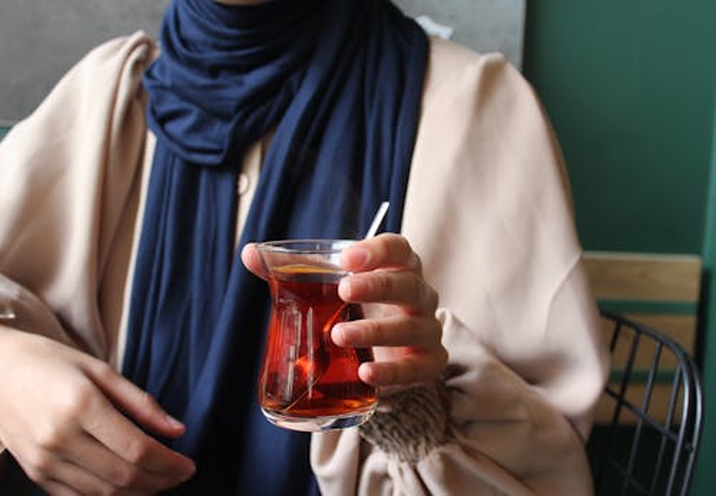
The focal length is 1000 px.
Prompt: How wide is the clear glass cup located at (308, 343) where the fingers would close on it?
Response: The width across the clear glass cup located at (308, 343) works out to 0.050 meters.

Prompt: How long is the clear glass cup located at (308, 343) in actual size?
Response: End to end, the clear glass cup located at (308, 343) spans about 0.091 meters.

Prompt: Say the depth of the knitted cuff located at (410, 423).
Response: In this image, the depth of the knitted cuff located at (410, 423) is roughly 0.538 meters.

